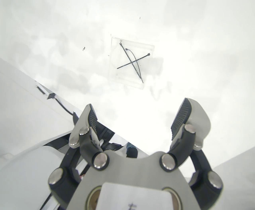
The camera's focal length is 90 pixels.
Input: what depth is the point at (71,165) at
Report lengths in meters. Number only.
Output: 0.069
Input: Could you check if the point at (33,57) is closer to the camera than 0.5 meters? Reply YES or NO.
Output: YES
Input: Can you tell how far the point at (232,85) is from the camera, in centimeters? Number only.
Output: 18.9
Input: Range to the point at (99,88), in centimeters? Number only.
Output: 28.3
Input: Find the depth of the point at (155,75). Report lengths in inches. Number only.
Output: 8.8
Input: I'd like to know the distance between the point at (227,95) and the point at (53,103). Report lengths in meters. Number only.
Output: 1.904
